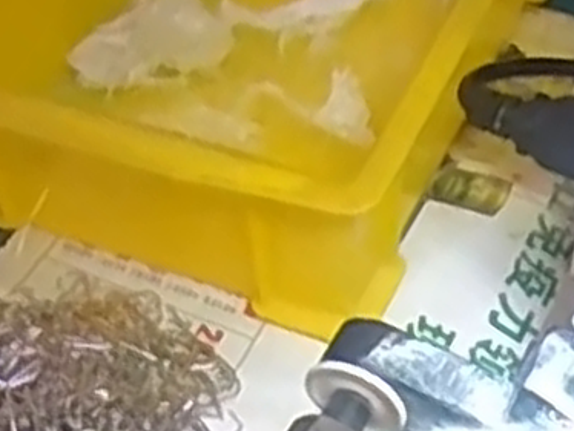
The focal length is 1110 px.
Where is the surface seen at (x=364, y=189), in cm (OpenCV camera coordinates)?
(2.1, -0.7, 30.6)

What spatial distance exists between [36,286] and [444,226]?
0.469 feet

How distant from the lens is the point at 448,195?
402 mm

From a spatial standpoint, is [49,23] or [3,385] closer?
[3,385]

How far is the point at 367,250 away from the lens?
14.26 inches

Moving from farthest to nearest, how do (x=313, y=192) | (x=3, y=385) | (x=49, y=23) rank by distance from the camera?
(x=49, y=23), (x=3, y=385), (x=313, y=192)

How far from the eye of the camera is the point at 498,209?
396mm

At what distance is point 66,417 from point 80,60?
0.542ft

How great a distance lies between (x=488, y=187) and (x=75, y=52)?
16.8 centimetres

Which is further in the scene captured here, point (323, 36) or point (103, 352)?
point (323, 36)

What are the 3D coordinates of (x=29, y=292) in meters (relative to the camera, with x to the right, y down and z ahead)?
(-0.087, 0.026, 0.377)

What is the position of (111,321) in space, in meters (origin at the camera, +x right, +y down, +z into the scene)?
(-0.058, 0.035, 0.367)

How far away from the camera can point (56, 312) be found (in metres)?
0.367

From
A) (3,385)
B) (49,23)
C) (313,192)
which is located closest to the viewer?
(313,192)

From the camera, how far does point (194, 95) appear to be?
0.412m

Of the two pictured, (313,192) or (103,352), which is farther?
(103,352)

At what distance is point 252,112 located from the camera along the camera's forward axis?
0.401 meters

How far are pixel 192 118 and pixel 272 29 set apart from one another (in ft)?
0.227

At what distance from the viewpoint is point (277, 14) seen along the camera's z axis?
1.513 ft

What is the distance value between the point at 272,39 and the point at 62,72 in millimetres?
83

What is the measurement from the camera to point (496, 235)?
388mm

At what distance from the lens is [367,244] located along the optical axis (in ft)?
1.186

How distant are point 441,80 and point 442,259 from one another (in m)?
0.074
